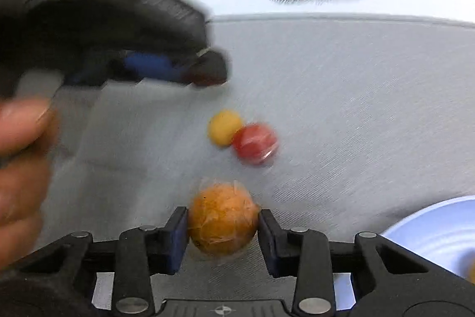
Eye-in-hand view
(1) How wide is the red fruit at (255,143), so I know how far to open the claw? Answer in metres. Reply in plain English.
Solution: Approximately 0.030 m.
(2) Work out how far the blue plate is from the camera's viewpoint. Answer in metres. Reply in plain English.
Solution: I'd estimate 0.139 m.
